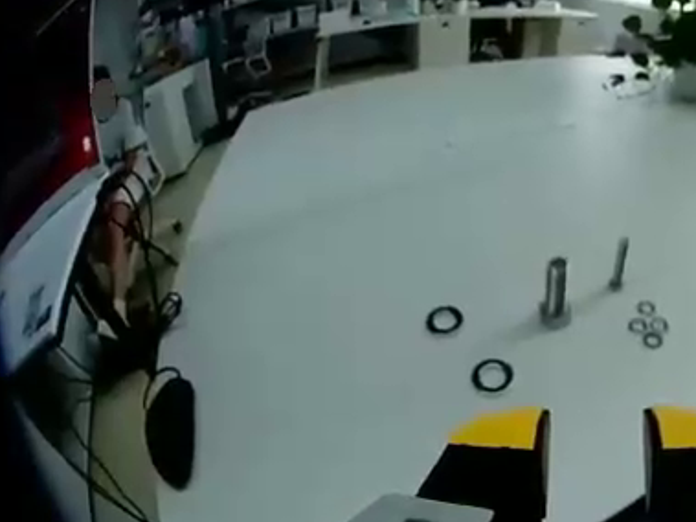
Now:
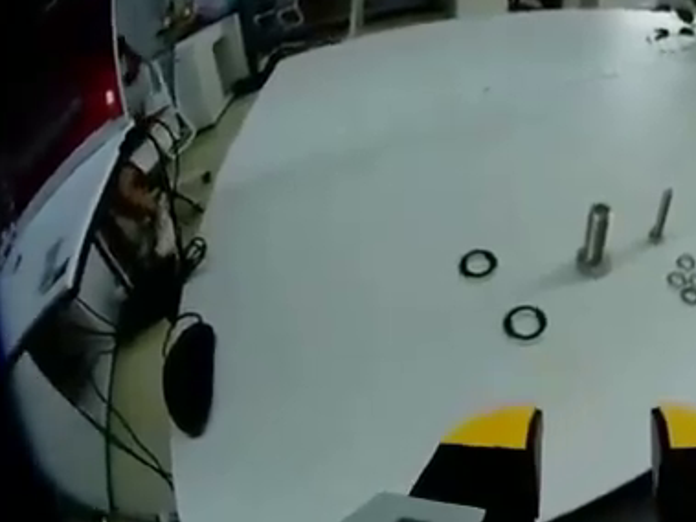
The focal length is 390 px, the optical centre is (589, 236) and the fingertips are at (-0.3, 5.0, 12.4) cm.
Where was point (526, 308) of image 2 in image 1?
[493, 361]
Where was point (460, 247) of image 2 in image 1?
[426, 304]
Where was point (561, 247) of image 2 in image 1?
[523, 300]
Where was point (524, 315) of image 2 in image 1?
[490, 368]
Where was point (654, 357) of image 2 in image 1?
[620, 401]
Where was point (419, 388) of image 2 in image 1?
[393, 441]
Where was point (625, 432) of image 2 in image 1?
[606, 469]
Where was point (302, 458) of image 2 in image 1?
[283, 508]
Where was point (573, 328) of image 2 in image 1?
[539, 378]
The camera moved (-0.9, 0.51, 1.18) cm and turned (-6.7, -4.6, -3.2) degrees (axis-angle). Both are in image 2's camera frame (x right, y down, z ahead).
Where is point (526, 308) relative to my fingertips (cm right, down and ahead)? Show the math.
Same point in image 1: (493, 361)
Lens distortion: small
Corrected for the turn = (493, 361) rotated by (6.7, 4.6, 3.2) degrees = (523, 306)
Disparity in x = 523 - 526 = -3 px, too small to triangulate
Depth by eye ~ 31.7 cm
Right of the camera ~ -5.2 cm
Down from the camera ~ 6.0 cm
Offset = (right, down, depth) - fingertips = (-5.2, 6.0, 31.7) - (-0.3, 5.0, 12.4) = (-4.9, 1.0, 19.3) cm
Between the fingers? no
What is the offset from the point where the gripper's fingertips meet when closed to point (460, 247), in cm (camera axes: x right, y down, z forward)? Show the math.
Same point in image 1: (426, 304)
Lens distortion: small
Corrected for the turn = (426, 304) rotated by (6.7, 4.6, 3.2) degrees = (461, 249)
Disparity in y = 249 - 247 = 2 px, too small to triangulate
Depth by eye ~ 35.9 cm
Right of the camera ~ -12.5 cm
Down from the camera ~ 1.0 cm
Offset = (right, down, depth) - fingertips = (-12.5, 1.0, 35.9) - (-0.3, 5.0, 12.4) = (-12.2, -4.0, 23.5) cm
Between the fingers? no
